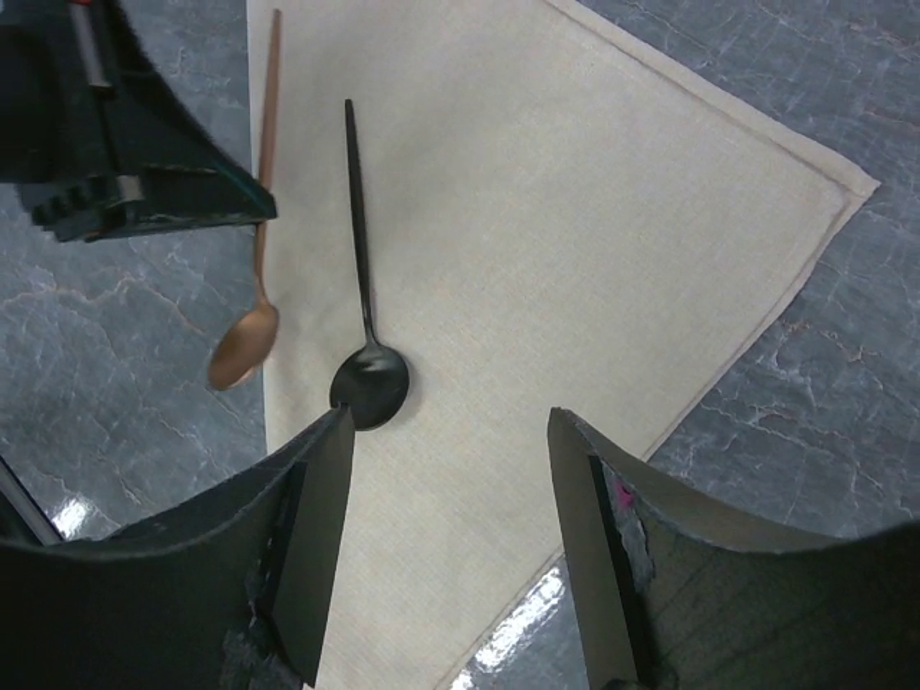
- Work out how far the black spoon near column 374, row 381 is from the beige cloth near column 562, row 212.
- Looks like 0.144 m.
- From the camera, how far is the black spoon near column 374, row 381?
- Close to 0.321 m.
